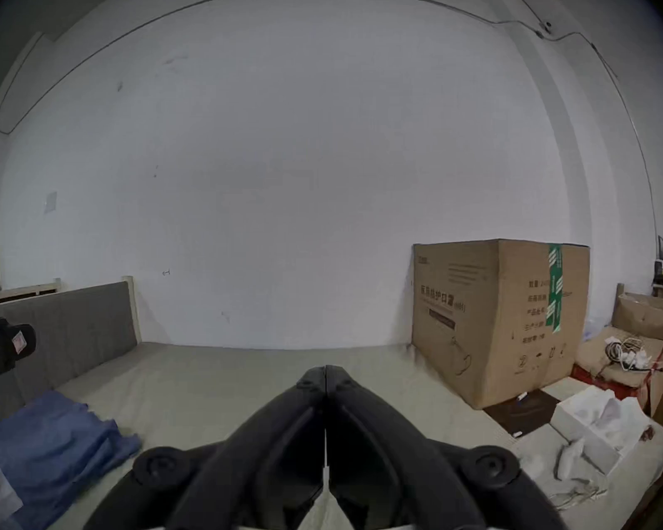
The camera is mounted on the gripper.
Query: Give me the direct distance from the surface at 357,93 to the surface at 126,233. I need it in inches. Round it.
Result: 59
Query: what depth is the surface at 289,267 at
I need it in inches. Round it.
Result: 42
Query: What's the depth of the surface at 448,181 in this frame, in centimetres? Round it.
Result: 110
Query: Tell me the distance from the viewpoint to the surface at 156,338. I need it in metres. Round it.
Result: 1.04
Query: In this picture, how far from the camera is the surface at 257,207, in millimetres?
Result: 1055
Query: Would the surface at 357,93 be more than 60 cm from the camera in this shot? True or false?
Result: true
